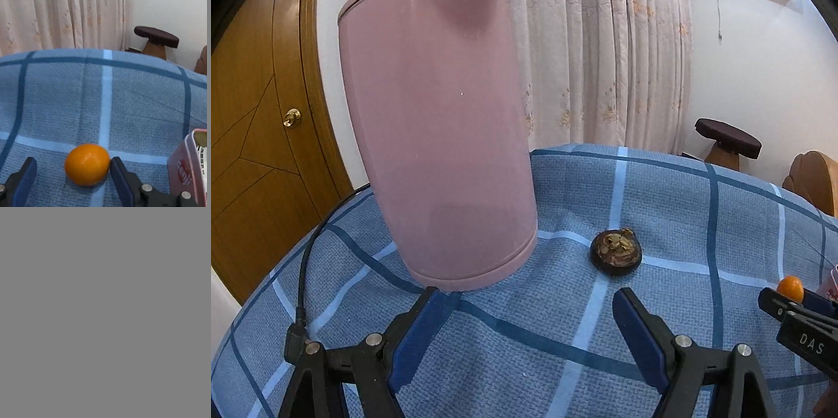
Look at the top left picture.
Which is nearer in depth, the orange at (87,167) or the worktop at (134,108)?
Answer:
orange
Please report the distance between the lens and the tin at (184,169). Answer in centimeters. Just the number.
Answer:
10.1
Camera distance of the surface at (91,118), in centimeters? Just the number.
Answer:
15.6
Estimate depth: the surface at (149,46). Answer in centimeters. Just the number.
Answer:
176.2
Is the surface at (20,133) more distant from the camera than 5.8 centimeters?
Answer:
yes
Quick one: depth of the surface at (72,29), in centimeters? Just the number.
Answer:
110.6
